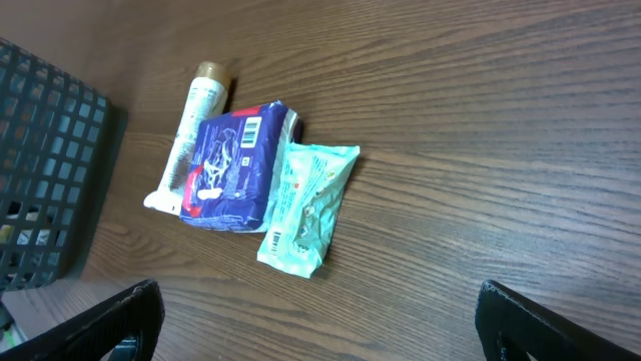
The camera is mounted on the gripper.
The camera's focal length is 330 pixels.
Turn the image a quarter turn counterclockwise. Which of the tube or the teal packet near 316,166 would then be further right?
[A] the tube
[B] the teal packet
B

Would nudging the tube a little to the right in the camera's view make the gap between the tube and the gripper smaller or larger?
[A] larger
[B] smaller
B

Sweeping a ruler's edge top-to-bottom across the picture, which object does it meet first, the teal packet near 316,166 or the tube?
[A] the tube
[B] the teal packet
A

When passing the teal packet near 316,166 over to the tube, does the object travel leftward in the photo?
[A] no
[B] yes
B

